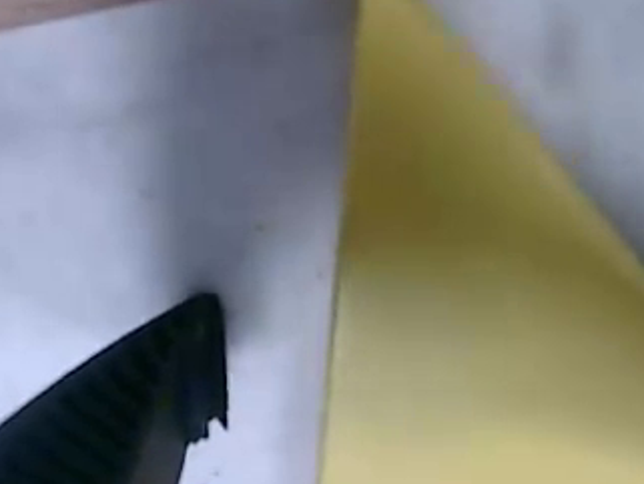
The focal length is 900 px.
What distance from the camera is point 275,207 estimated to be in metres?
0.119

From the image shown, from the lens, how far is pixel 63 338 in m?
0.133

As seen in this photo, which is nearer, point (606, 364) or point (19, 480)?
point (19, 480)

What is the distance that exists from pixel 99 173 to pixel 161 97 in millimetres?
15

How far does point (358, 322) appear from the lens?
123 millimetres

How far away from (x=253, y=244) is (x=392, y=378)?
26 mm

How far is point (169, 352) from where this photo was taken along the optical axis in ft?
0.377

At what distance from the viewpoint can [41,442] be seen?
99 mm

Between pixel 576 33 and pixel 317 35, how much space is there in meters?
0.029

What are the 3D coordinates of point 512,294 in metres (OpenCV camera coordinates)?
(0.024, 0.007, 0.117)

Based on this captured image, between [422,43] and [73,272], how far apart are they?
5.9 cm

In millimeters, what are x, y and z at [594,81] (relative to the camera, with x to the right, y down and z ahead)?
(31, -18, 105)

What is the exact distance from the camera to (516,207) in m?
0.112

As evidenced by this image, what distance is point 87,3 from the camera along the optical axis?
0.096m

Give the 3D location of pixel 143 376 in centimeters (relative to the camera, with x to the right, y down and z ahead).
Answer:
(-2.2, 1.6, 11.1)

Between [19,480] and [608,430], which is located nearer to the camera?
[19,480]

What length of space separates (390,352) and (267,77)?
41 mm

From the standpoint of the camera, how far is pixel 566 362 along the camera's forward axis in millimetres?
119

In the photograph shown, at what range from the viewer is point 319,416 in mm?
135
